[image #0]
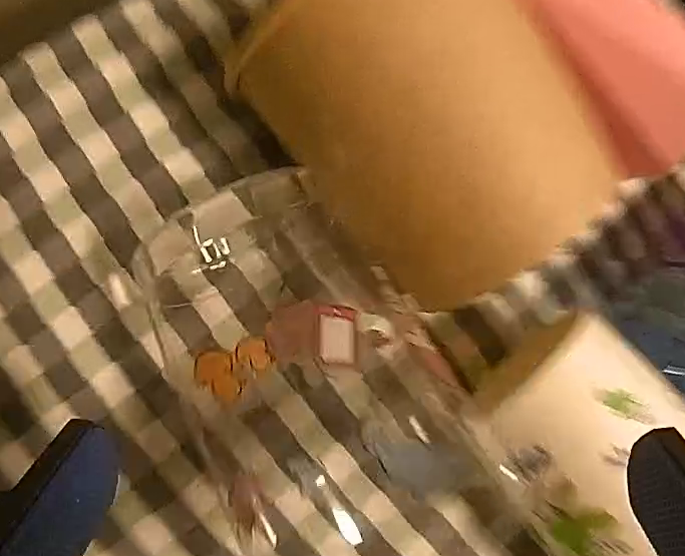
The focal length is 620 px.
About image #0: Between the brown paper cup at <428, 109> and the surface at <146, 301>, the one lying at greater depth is the surface at <146, 301>.
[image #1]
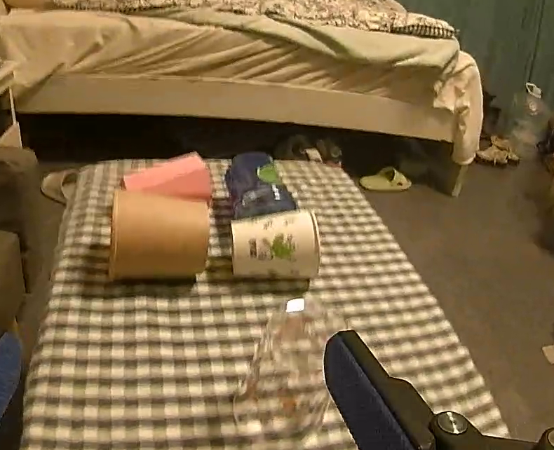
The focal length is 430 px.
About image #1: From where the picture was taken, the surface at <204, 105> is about 57.0 inches away.
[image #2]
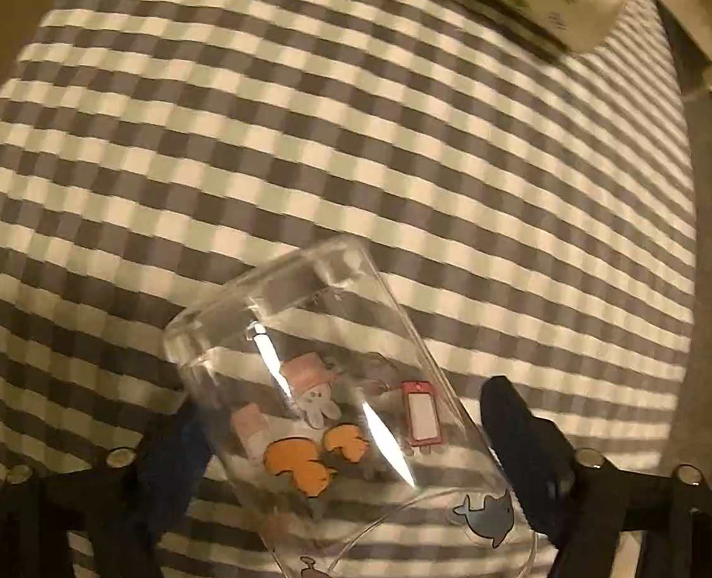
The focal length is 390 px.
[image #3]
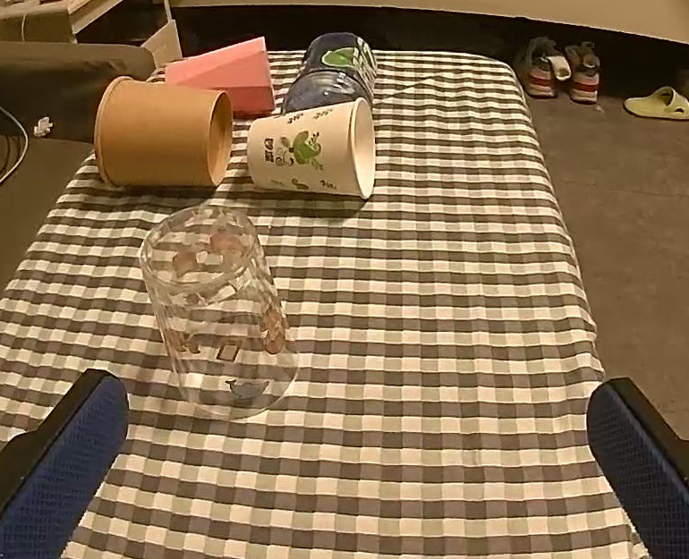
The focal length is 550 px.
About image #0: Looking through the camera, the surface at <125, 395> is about 6.7 inches away.
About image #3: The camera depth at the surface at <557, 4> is 48.4 inches.
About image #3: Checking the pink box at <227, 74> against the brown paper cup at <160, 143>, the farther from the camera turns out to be the pink box.
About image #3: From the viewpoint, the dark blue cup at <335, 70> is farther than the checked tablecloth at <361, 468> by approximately 5.7 inches.
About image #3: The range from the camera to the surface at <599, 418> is 4.0 inches.
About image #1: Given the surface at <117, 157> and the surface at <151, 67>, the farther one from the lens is the surface at <117, 157>.
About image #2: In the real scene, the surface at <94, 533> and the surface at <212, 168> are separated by 4.5 inches, point to point.
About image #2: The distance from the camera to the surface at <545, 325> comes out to 6.0 inches.
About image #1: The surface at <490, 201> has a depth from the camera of 75.5 inches.
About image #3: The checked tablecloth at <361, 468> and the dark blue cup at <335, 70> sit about 11.6 inches from each other.
